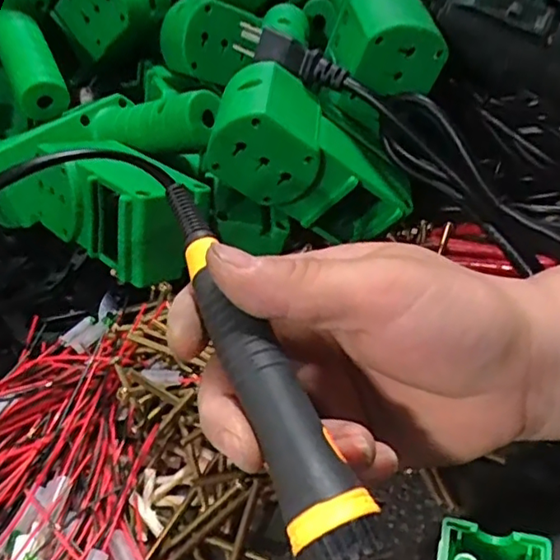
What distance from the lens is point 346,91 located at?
0.325 meters

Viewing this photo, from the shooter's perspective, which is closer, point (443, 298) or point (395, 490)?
point (443, 298)

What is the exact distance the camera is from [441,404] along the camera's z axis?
194mm

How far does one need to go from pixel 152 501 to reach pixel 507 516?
0.143 meters

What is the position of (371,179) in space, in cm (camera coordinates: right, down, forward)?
(4.9, -5.5, 32.0)

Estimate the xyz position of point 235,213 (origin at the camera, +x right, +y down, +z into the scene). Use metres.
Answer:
(-0.025, -0.038, 0.335)

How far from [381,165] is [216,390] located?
7.77 inches

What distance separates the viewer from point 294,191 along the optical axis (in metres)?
0.321

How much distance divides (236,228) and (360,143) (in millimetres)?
85

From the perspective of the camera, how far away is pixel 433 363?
0.586 ft

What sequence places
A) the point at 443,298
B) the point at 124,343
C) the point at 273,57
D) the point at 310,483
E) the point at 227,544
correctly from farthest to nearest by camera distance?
the point at 273,57
the point at 124,343
the point at 227,544
the point at 443,298
the point at 310,483

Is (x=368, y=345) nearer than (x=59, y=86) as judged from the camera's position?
Yes

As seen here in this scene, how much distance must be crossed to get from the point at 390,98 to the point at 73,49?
0.271 meters

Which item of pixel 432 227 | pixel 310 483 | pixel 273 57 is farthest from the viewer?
pixel 432 227

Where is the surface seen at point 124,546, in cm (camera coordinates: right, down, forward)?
(-5.7, 9.8, 21.7)

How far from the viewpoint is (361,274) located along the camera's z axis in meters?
0.179

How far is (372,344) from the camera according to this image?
0.183m

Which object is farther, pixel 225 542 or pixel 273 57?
pixel 273 57

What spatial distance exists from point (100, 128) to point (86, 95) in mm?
122

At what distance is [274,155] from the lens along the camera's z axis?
0.304 meters

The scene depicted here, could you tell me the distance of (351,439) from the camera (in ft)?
0.566

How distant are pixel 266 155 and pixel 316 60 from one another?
0.061 metres

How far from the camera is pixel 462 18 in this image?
0.349 metres
